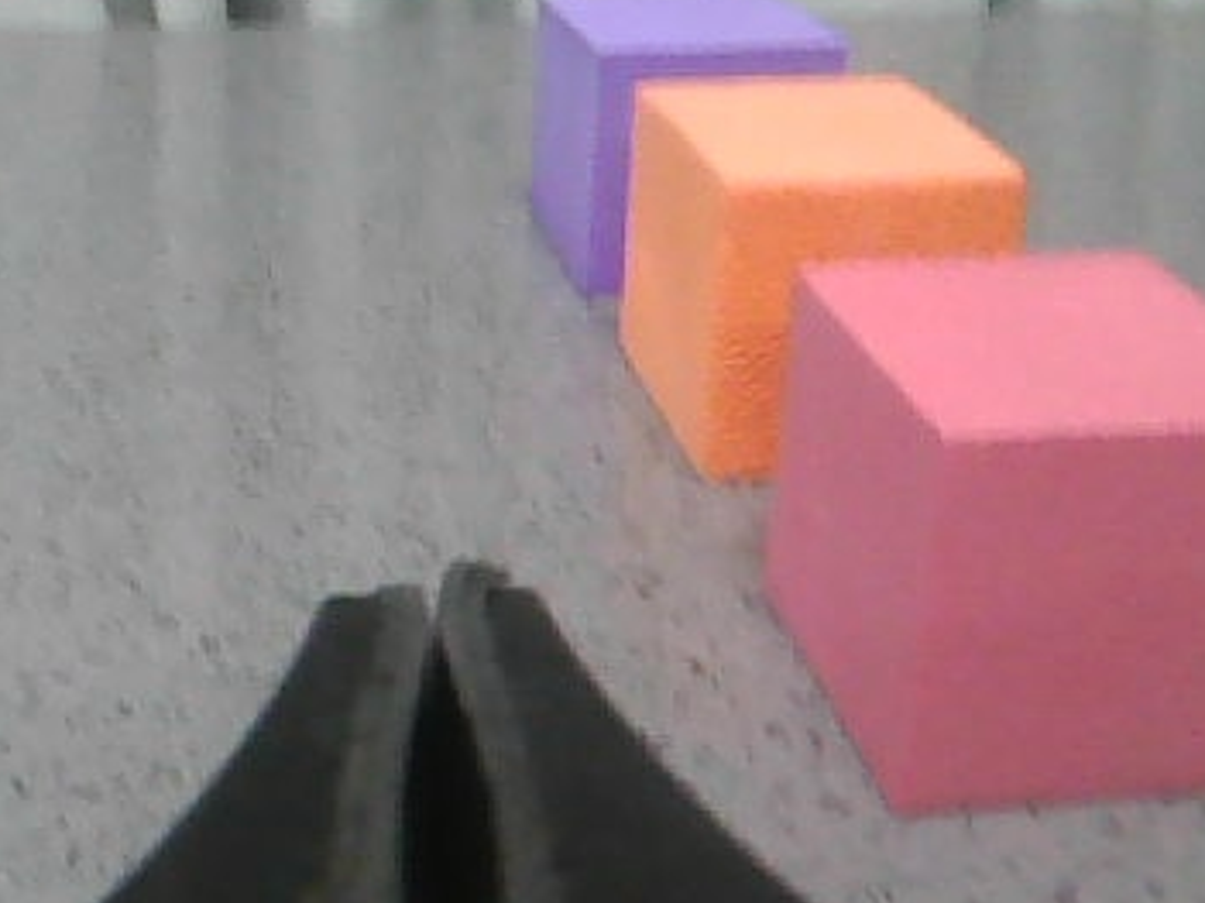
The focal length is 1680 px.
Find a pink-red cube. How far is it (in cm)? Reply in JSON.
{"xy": [1065, 492], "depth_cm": 22.4}
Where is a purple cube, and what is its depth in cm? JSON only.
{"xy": [609, 42], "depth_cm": 39.7}
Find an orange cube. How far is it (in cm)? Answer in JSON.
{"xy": [760, 180], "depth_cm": 30.6}
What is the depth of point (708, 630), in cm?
28.2
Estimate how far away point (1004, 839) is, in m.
0.24
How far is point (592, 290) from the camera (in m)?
0.41
